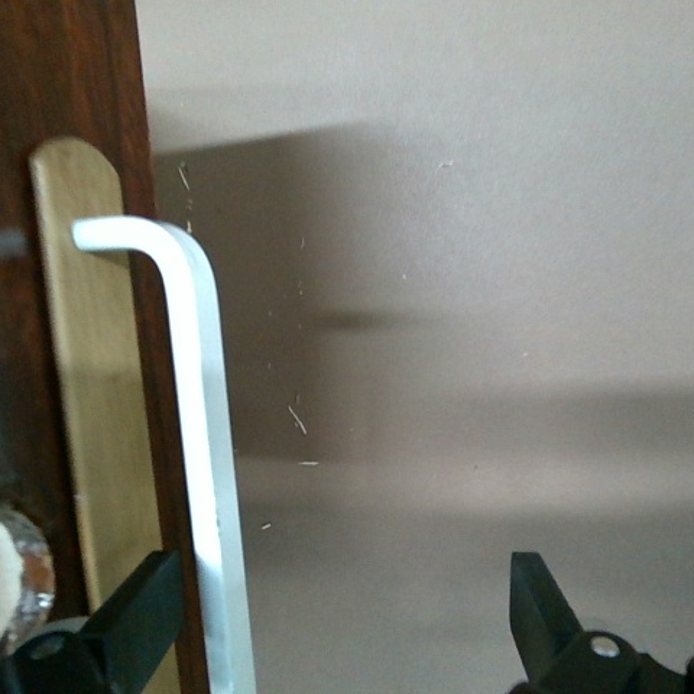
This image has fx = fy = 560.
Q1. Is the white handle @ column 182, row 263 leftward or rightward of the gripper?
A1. left

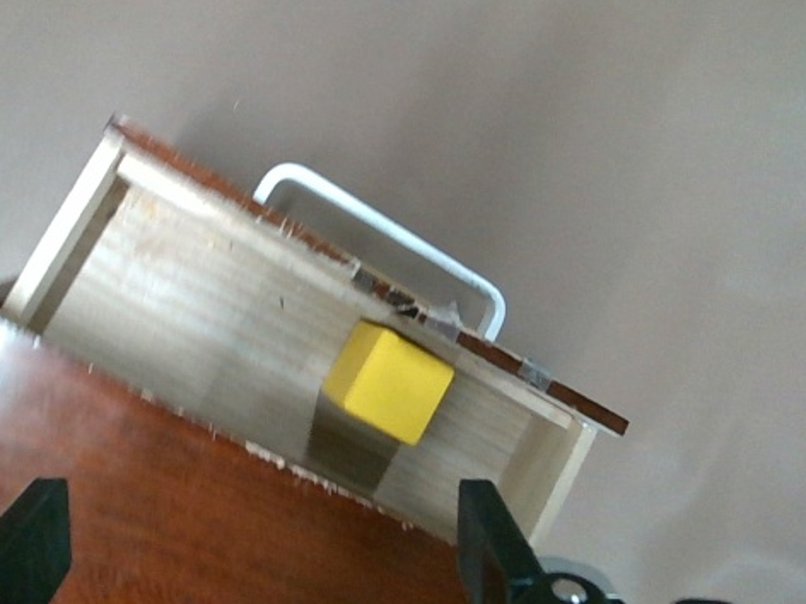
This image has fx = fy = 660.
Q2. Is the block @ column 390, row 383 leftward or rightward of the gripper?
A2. right

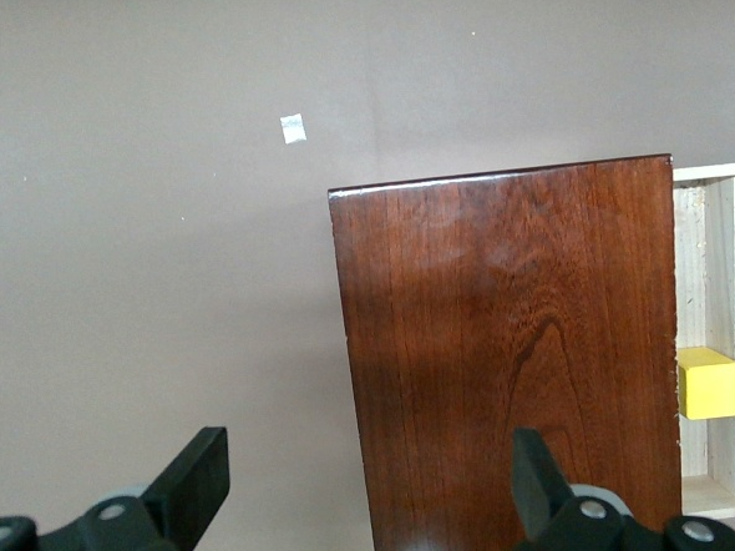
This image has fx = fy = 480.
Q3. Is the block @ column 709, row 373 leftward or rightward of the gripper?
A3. right

